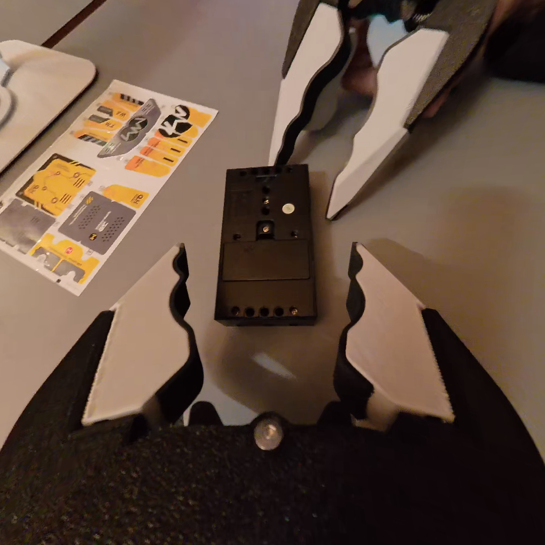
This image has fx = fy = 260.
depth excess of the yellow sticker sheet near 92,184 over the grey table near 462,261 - 2 inches
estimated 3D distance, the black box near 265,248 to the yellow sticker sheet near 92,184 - 7 inches
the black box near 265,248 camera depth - 6 inches
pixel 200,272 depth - 7 inches
